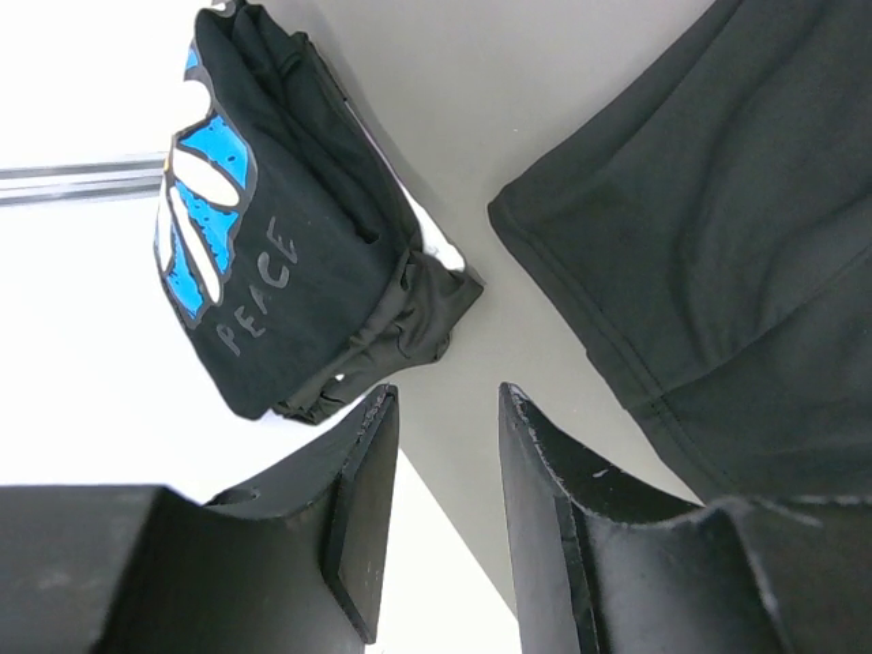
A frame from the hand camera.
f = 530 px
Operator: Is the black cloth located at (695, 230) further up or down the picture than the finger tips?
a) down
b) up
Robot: b)
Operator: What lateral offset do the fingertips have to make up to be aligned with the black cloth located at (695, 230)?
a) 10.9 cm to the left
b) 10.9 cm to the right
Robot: b)
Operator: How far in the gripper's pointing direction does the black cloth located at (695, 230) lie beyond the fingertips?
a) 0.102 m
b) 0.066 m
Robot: a)
